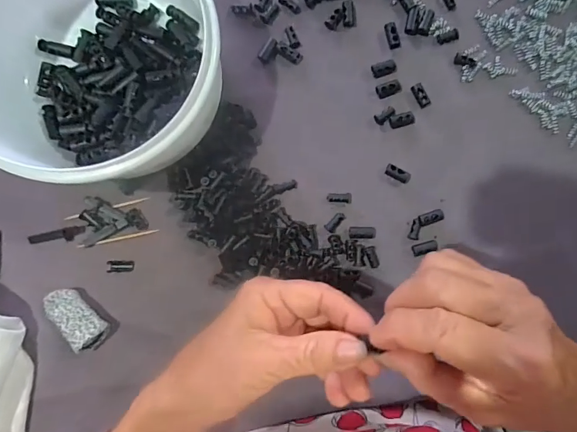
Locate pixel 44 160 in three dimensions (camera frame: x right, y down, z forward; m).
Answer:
(-0.168, -0.039, 0.300)

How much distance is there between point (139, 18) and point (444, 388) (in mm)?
316

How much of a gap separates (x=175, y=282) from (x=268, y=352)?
0.123 meters

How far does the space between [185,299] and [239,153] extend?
0.117 meters

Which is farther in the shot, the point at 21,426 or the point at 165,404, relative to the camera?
the point at 21,426

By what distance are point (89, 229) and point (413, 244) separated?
244 mm

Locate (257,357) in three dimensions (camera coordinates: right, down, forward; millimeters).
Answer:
(-15, 76, 214)

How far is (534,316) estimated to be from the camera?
16.0 cm

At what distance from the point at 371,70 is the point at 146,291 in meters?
0.243

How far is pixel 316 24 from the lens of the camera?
1.009ft

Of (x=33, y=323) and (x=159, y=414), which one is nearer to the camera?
(x=159, y=414)

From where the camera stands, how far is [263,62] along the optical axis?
308 millimetres

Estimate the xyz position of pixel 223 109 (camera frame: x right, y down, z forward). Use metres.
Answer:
(-0.048, -0.081, 0.306)

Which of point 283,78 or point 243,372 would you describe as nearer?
point 243,372

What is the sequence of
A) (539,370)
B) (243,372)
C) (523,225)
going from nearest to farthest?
(539,370)
(243,372)
(523,225)

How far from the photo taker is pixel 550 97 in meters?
0.293

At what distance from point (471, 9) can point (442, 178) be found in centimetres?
14.0

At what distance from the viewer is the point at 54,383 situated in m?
0.312

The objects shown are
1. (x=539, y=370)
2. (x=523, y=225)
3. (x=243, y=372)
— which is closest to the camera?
(x=539, y=370)

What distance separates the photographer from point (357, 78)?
307 mm

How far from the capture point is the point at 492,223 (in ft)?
0.965

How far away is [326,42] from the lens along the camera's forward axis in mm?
308

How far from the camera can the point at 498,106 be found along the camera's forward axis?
0.298 metres
